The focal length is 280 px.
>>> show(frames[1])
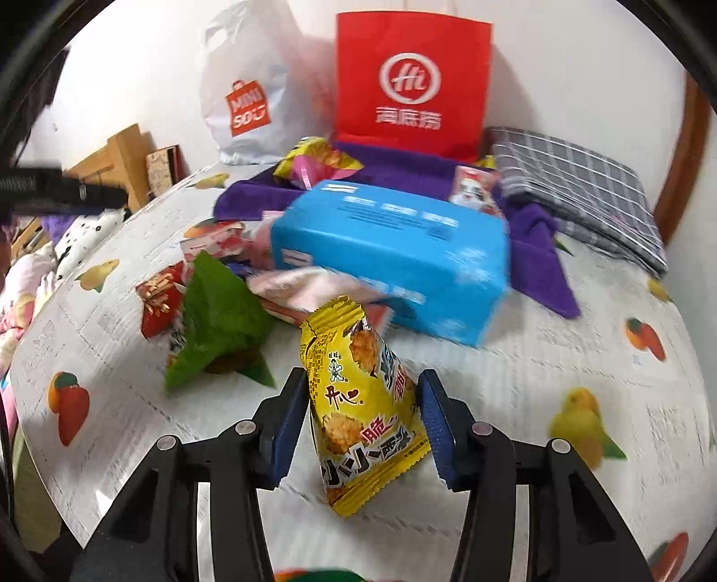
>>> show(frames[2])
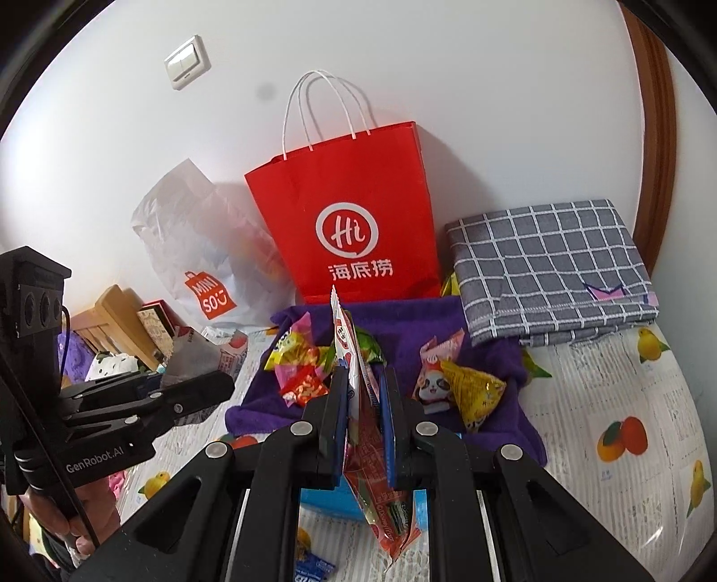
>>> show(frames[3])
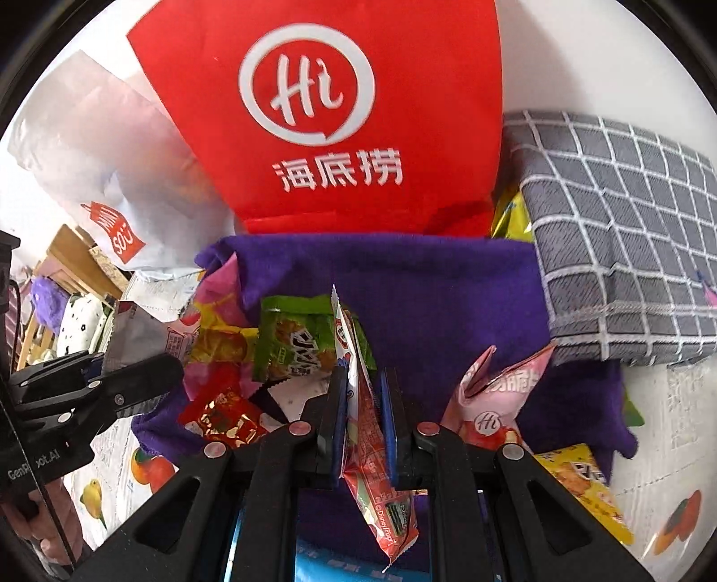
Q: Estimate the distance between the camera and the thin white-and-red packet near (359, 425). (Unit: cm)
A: 10.5 cm
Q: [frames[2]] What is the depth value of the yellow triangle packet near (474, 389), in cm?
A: 23.3 cm
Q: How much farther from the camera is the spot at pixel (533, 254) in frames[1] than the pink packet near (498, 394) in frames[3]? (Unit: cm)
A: 9.2 cm
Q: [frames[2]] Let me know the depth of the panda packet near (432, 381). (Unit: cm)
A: 27.6 cm
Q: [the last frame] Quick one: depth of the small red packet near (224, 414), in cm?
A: 15.0 cm
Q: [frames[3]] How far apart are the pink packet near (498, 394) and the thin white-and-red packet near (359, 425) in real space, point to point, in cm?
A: 6.1 cm
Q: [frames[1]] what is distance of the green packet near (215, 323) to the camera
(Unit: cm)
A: 13.6 cm
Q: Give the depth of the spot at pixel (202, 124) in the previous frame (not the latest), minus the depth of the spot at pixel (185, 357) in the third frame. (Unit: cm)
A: 22.3 cm
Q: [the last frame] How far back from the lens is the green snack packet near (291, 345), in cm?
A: 15.5 cm
